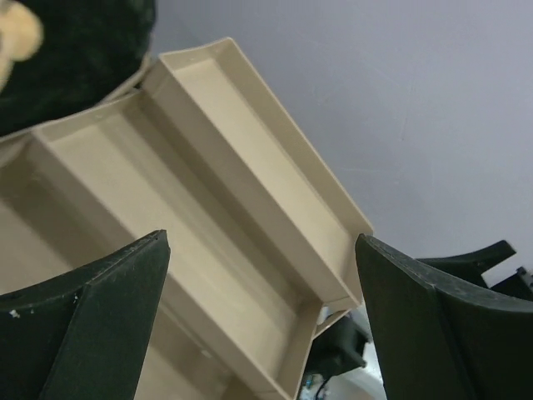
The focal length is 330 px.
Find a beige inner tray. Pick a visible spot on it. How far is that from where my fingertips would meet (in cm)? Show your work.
Where the fingertips would meet: at (261, 238), depth: about 14.9 cm
Beige inner tray: at (211, 93), depth: about 43.7 cm
Ahead = object depth - fingertip depth = 43.7 - 14.9 = 28.8 cm
Right of the fingertips: about -7.1 cm
Down from the fingertips: about -16.1 cm
Total distance = sqrt(ahead^2 + right^2 + down^2) = sqrt(28.8^2 + (-7.1)^2 + (-16.1)^2) = 33.7 cm
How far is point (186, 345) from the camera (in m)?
0.46
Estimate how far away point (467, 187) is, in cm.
65.3
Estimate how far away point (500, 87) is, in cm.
55.3
